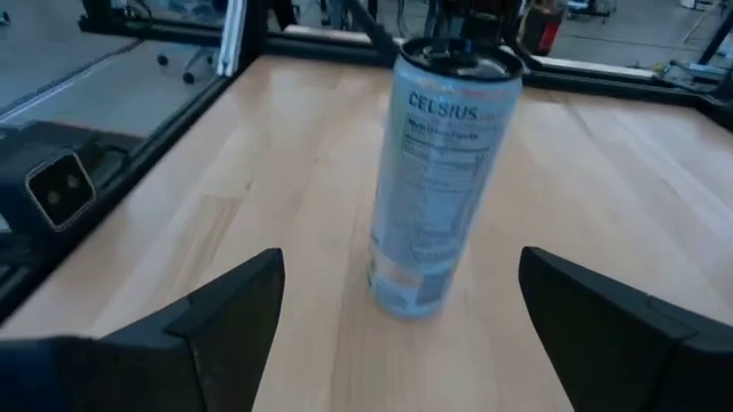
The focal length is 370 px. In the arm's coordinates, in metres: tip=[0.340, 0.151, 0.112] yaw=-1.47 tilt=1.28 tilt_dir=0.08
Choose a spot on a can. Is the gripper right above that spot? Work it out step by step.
Can: pixel (441, 172)
Going straight down, the gripper lands: below the picture
Offset right in the picture ≈ 0.024 m
Offset up in the picture ≈ 0.067 m
Picture right, in the arm's axes = (cos(yaw), sin(yaw)) = (cos(-1.47), sin(-1.47)) = (0.101, -0.995)
Picture up, in the arm's axes = (-sin(yaw), cos(yaw)) = (0.995, 0.101)
Move = offset right * picture right + offset up * picture up = 0.024 * (0.101, -0.995) + 0.067 * (0.995, 0.101) = (0.069, -0.017) m
Target = tip + move = (0.340, 0.151) + (0.069, -0.017) = (0.409, 0.134) m
Distance to move = sqrt(0.069^2 + (-0.017)^2) = 0.071 m
Lined up (within 0.02 m)? 0.071 >= 0.02, so no
